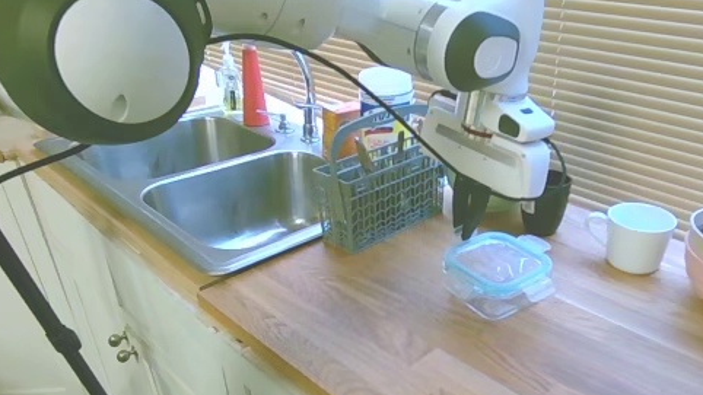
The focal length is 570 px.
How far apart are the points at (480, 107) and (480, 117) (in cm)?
1.2
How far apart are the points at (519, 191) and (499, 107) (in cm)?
10.7
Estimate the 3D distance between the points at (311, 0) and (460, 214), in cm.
43.5
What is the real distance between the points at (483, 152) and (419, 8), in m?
0.202
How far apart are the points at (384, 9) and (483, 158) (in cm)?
22.1
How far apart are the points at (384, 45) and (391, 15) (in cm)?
3.4
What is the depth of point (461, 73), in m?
0.602
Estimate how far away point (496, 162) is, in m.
0.731
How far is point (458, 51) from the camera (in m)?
0.587
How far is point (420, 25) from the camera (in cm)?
60.7
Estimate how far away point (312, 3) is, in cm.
42.6
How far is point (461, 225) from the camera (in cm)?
81.9
